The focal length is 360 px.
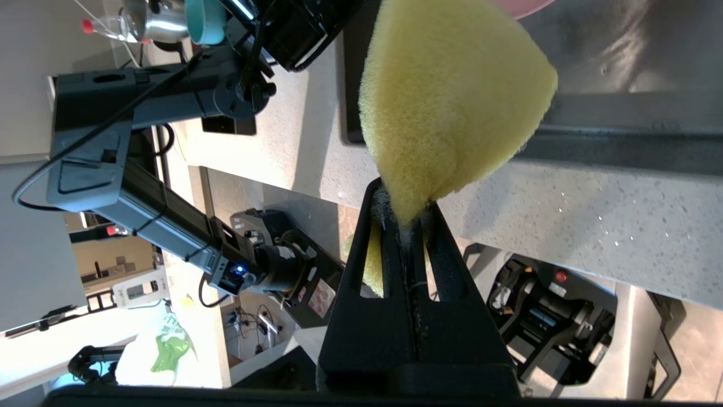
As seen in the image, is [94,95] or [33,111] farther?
[33,111]

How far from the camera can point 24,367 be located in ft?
8.487

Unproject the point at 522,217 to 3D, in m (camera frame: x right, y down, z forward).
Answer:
(0.170, 0.016, 0.380)

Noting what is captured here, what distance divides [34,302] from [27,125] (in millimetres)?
649

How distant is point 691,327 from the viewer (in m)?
0.969

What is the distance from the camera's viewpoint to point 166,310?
1.816 meters

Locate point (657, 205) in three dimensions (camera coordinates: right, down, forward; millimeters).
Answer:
(245, 2, 295)

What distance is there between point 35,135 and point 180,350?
101.3 centimetres

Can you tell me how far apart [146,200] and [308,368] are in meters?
0.282

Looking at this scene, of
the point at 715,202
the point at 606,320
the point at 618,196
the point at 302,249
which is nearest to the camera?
the point at 715,202

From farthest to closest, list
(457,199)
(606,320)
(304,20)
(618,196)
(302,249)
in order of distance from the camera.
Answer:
(606,320) > (302,249) > (457,199) > (304,20) > (618,196)

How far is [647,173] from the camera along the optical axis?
0.298 metres

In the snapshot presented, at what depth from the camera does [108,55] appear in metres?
1.450

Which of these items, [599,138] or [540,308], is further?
[540,308]

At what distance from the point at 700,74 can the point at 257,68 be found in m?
0.489

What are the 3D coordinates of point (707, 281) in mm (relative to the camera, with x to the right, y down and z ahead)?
(272, 62, 281)

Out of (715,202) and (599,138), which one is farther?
(599,138)

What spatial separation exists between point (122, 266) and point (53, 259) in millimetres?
1838

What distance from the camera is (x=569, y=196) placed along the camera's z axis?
1.127 ft

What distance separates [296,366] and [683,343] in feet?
3.801

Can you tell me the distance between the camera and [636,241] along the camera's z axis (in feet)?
1.018

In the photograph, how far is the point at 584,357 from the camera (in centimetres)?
104.1

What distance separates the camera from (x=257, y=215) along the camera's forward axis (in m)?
2.303
